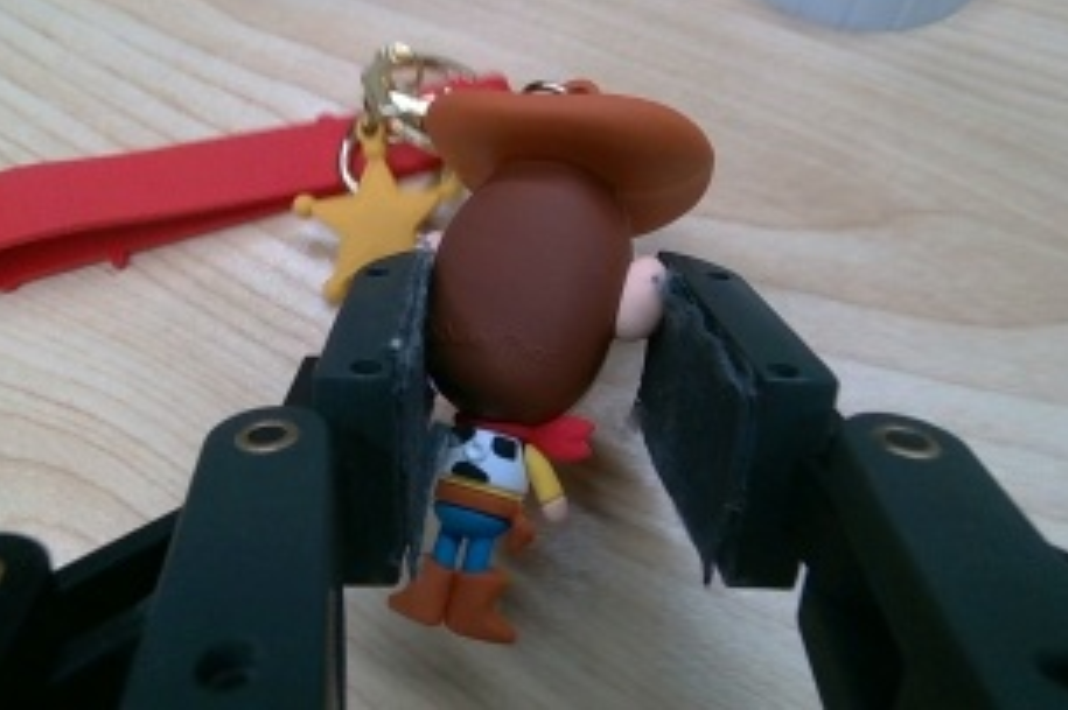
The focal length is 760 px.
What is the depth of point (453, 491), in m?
0.086
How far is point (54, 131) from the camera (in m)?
0.159
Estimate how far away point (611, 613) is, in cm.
10.6
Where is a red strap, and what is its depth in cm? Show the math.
Position in the image: (43, 218)
Endpoints: (134, 152), (154, 241)
Apparent size = sqrt((154 - 134)^2 + (241 - 152)^2) = 91 px
Real size ≈ 1.7 cm
Distance from the camera = focal length * real size / apparent size = 760 * 1.7 / 91 = 14.2 cm
